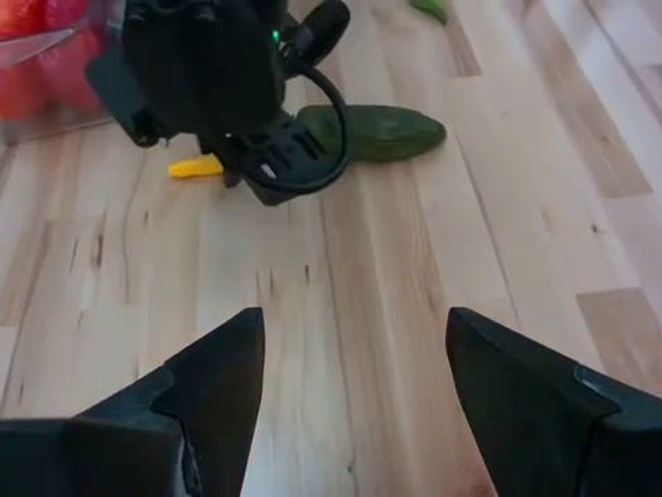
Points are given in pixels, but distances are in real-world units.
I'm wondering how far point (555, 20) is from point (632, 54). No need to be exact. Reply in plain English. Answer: About 8cm, straight-line.
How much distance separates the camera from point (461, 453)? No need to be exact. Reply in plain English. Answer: The depth is 26cm.
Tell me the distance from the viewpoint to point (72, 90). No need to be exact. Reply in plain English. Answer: It's about 38cm away.
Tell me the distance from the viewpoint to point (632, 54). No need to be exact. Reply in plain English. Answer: Around 43cm.
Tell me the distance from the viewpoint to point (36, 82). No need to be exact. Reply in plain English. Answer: Estimated at 37cm.
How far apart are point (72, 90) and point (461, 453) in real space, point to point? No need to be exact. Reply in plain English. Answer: Straight line: 42cm.
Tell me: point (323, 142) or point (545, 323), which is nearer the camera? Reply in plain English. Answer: Point (545, 323).
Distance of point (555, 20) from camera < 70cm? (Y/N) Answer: Y
